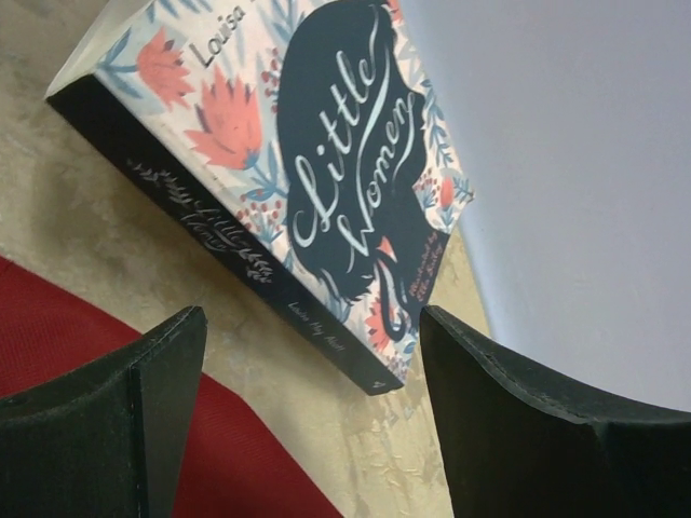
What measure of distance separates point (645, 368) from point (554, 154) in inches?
6.62

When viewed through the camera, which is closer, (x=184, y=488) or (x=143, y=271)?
(x=184, y=488)

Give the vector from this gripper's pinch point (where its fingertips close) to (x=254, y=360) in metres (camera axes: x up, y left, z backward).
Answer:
(-0.031, 0.032, -0.071)

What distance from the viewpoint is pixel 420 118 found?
0.23 m

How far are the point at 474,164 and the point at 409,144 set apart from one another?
19.2 cm

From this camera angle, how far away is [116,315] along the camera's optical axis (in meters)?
0.18

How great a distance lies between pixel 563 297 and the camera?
0.38 metres

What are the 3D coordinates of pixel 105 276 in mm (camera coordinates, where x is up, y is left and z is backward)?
(-7, 95, -179)

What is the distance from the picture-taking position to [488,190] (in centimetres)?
39.6

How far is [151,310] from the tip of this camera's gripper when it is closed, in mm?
81

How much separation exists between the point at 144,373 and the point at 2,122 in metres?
0.13

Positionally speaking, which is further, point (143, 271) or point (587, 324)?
point (587, 324)

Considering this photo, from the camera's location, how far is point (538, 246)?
0.38 m

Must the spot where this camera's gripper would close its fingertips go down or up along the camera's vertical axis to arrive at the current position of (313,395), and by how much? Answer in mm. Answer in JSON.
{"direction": "down", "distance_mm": 53}

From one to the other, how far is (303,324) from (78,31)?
15.6 cm

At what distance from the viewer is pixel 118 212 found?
0.617 feet

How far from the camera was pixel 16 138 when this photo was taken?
0.547ft

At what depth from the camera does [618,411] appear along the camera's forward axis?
2.64 inches

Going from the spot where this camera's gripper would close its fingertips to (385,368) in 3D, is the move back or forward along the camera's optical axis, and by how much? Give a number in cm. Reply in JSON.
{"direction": "forward", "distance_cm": 6.6}

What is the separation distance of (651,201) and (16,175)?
362 mm

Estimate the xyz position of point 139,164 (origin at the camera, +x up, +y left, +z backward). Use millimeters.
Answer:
(26, 56, -125)

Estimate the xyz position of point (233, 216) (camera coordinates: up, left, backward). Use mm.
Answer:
(13, 34, -140)

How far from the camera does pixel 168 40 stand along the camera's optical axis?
0.12m

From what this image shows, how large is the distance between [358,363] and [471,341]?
107mm

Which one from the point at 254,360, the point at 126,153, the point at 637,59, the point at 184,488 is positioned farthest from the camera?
the point at 637,59

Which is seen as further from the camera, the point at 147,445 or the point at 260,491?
the point at 260,491

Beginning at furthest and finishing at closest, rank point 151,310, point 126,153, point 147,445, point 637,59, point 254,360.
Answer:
point 637,59, point 254,360, point 151,310, point 126,153, point 147,445
